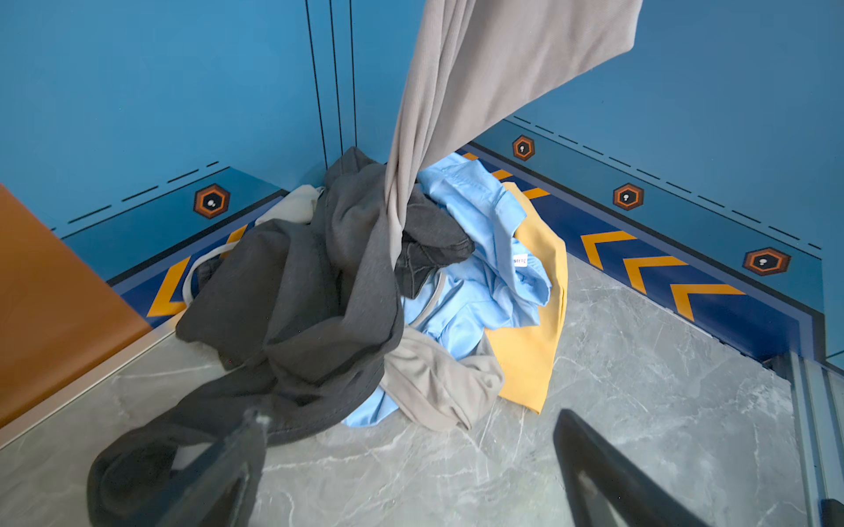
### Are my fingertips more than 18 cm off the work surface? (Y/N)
Y

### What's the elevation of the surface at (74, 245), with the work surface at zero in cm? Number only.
12.9

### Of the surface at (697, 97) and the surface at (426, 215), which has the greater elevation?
surface at (697, 97)

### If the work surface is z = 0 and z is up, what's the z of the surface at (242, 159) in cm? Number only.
14.3

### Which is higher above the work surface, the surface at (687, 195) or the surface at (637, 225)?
surface at (687, 195)

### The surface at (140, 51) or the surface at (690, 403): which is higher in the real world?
surface at (140, 51)

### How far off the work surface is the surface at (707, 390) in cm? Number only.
0.0

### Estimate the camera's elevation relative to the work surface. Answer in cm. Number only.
37.9

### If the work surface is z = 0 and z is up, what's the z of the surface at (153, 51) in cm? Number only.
26.8

